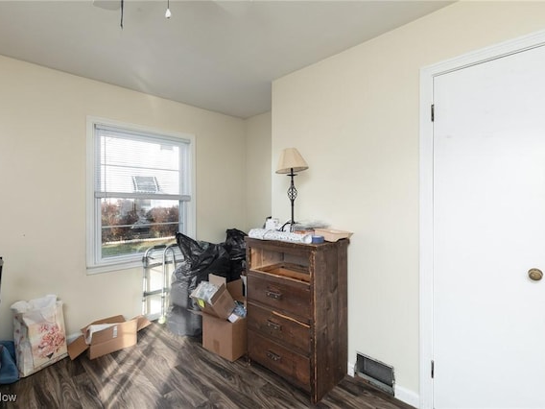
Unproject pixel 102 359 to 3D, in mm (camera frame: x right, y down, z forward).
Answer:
(-1447, 1315, 2336)

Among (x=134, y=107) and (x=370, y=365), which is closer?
(x=370, y=365)

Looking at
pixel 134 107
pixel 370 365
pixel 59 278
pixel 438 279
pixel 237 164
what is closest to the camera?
pixel 438 279

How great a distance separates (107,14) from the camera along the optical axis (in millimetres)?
1742

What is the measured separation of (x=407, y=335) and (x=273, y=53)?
7.54ft

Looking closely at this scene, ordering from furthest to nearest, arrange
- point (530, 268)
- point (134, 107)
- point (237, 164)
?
point (237, 164) → point (134, 107) → point (530, 268)

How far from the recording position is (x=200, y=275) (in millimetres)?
2727

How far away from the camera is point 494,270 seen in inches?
61.0

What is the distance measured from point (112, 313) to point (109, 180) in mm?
1368

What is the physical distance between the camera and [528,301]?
1452 millimetres

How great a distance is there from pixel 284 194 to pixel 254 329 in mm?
1205

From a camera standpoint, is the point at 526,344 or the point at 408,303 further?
the point at 408,303

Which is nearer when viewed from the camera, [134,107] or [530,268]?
[530,268]

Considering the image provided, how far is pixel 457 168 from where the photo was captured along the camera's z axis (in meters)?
1.65

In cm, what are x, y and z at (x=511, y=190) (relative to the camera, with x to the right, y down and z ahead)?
(128, -8, 149)

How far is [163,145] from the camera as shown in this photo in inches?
128

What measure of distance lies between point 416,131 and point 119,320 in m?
3.14

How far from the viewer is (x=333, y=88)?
2238mm

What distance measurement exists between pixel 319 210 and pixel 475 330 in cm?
126

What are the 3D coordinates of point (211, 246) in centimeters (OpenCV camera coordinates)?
(-64, 44, 291)

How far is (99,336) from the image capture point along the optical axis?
236cm

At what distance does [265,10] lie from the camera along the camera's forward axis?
171 centimetres

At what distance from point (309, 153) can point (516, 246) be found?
1.51m
